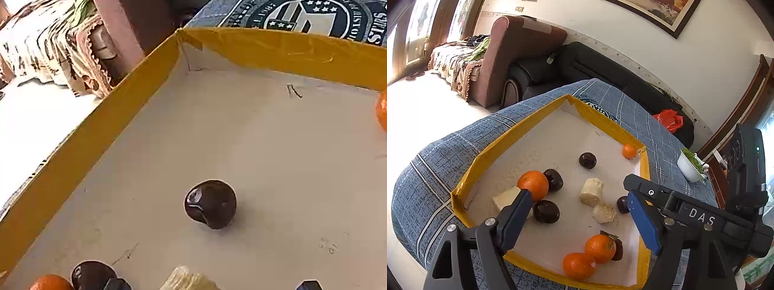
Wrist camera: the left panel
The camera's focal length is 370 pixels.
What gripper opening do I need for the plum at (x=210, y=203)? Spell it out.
Three centimetres.
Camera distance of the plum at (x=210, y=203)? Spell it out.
Twenty-one centimetres.
